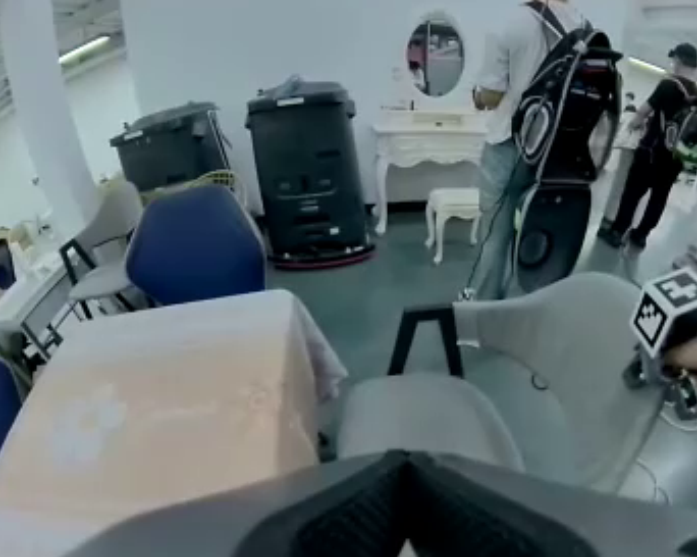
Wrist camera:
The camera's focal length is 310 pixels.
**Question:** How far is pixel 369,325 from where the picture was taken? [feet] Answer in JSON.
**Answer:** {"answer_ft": 5.0}

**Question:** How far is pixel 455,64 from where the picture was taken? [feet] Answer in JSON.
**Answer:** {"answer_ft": 6.4}

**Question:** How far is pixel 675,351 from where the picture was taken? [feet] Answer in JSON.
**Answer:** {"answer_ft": 0.7}

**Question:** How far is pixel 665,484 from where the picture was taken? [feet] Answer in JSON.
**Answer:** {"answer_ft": 1.9}

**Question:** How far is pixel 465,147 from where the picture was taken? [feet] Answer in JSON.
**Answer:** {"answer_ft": 6.5}

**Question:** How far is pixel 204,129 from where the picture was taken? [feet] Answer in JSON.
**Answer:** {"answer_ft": 5.6}

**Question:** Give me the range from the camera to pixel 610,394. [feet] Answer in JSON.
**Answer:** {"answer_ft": 1.2}

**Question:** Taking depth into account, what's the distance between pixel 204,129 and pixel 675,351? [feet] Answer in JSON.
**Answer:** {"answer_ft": 7.0}

